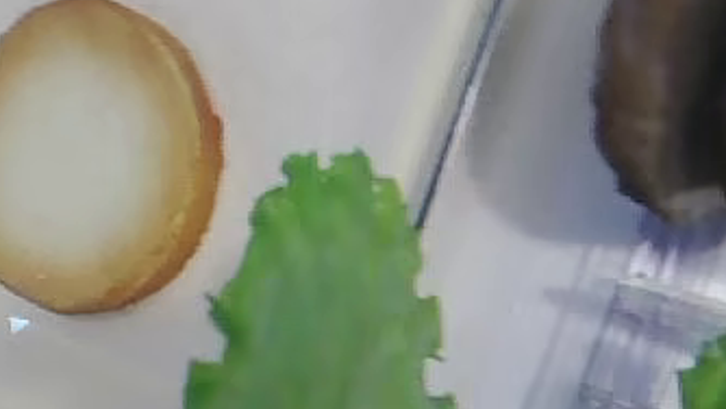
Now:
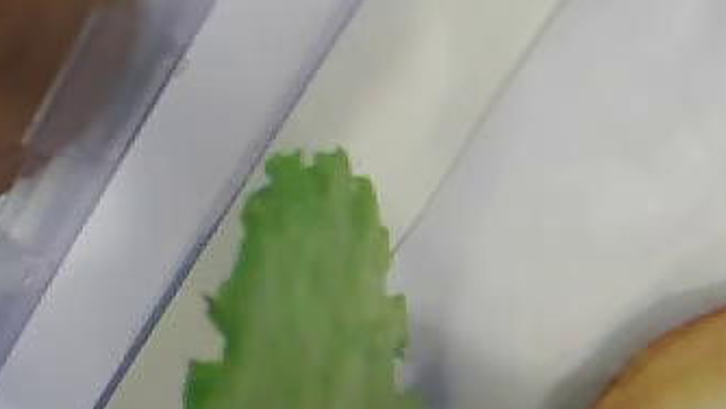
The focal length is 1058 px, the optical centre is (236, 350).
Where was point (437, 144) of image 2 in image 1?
out of view
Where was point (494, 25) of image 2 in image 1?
out of view
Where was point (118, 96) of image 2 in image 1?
out of view
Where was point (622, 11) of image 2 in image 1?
out of view
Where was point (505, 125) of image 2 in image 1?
out of view
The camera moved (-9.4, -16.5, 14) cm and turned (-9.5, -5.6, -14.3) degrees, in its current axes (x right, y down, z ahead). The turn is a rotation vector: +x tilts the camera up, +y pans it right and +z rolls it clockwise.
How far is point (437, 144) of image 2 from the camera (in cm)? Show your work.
In image 1: out of view, so can't triangulate
Depth by eye ≈ 23.5 cm
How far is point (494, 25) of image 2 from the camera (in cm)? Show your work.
In image 1: out of view, so can't triangulate
Depth by eye ≈ 22.8 cm
